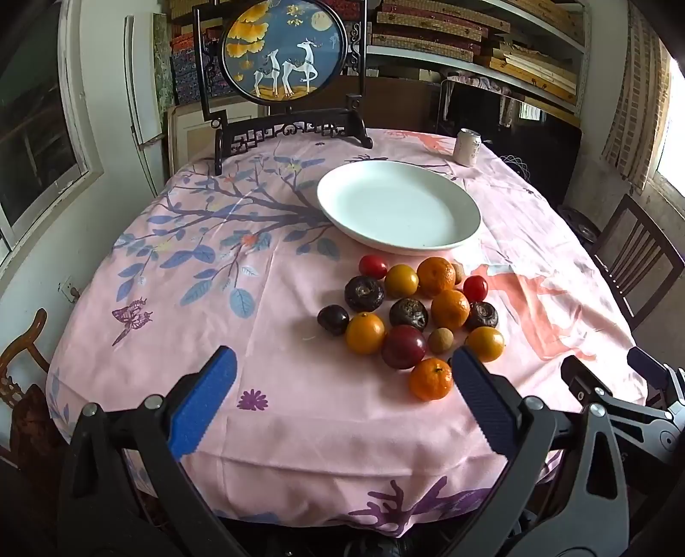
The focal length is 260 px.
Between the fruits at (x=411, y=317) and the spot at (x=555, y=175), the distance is 1.729 m.
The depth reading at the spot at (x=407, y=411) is 0.196 m.
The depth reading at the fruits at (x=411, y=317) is 0.243 m.
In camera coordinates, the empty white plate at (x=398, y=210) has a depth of 0.397 m.
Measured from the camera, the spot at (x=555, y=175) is 1.183 m away.
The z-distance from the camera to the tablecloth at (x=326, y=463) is 0.154 m.
